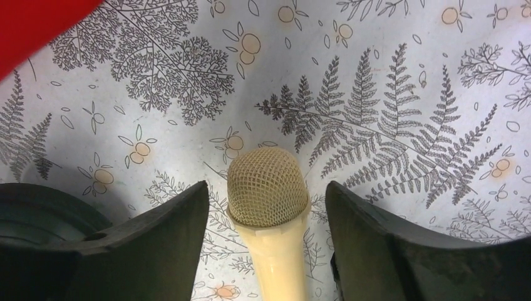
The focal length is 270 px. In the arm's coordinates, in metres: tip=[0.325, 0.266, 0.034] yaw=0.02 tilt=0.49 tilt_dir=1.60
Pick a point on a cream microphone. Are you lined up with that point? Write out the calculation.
Cream microphone: at (270, 205)
Where the gripper would land: (266, 186)
Offset right in the picture ≈ 0.002 m
Offset up in the picture ≈ -0.005 m
Picture right, in the arm's axes = (cos(yaw), sin(yaw)) = (cos(0.02), sin(0.02)) = (1.000, 0.020)
Picture up, in the arm's axes = (-sin(yaw), cos(yaw)) = (-0.020, 1.000)
Move = offset right * picture right + offset up * picture up = 0.002 * (1.000, 0.020) + (-0.005) * (-0.020, 1.000) = (0.002, -0.005) m
New position = tip + move = (0.325, 0.266) + (0.002, -0.005) = (0.327, 0.261) m
Length of the move = sqrt(0.002^2 + (-0.005)^2) = 0.005 m
Lined up (within 0.02 m)? 0.005 < 0.02, so yes
